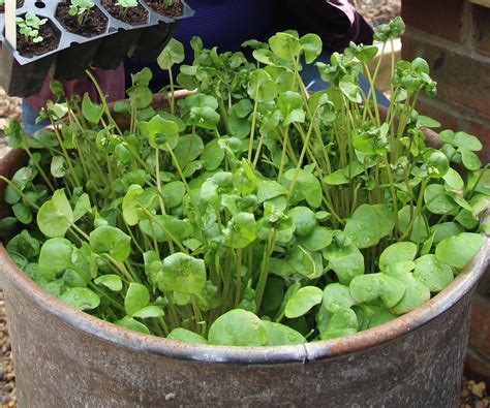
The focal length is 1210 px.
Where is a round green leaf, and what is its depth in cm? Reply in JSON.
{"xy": [238, 330], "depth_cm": 91.6}
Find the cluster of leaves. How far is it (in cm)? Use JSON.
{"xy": [30, 27], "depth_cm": 102.4}
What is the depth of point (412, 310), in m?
0.94
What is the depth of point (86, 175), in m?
1.16
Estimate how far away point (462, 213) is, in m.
1.07
